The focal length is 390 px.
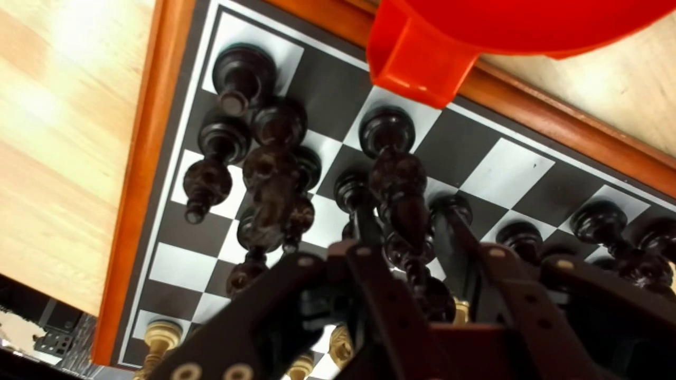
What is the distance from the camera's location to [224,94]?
0.163 m

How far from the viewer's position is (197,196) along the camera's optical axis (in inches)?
6.49

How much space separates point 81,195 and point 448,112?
24.1cm

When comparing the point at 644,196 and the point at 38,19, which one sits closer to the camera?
the point at 38,19

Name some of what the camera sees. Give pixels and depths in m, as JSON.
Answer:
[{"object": "chessboard", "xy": [140, 169], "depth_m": 0.230}]

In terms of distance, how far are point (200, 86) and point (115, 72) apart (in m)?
0.055

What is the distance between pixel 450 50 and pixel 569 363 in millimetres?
102

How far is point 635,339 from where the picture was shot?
0.321 ft

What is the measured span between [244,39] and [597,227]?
0.232 metres

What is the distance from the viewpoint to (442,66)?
0.452ft

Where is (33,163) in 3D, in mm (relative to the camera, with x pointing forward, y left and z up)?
(244, 192, 17)

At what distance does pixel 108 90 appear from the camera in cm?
21.6

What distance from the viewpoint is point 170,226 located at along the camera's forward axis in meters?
0.251

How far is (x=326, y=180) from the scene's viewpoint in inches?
9.14

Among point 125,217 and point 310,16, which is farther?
point 125,217

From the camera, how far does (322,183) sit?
23.3 cm

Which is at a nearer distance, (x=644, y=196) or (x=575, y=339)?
(x=575, y=339)

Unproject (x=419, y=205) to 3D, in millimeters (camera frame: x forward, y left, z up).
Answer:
(152, -32, -6)
